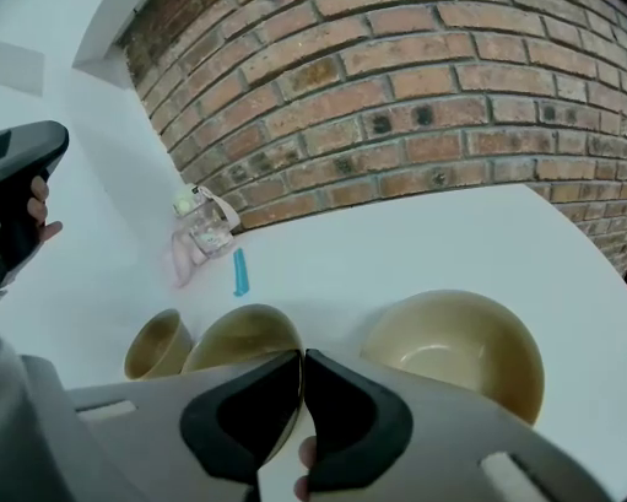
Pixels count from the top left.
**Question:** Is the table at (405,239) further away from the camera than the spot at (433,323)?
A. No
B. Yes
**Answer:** B

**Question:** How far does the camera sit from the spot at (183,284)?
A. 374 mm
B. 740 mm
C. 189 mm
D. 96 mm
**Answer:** A

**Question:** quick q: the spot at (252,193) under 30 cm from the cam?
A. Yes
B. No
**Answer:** B

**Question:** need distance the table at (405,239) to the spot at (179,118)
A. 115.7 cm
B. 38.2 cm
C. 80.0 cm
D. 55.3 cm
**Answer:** D

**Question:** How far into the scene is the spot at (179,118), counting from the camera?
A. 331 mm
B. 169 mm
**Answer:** A

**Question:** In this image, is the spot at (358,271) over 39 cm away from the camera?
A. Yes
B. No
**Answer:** B

